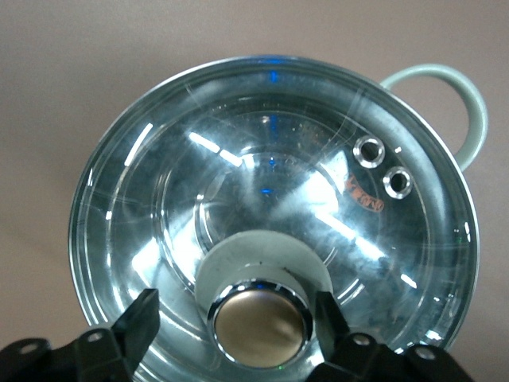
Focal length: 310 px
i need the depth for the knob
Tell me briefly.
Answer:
The distance from the camera to the knob is 4.9 in.
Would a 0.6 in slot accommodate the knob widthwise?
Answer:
No.
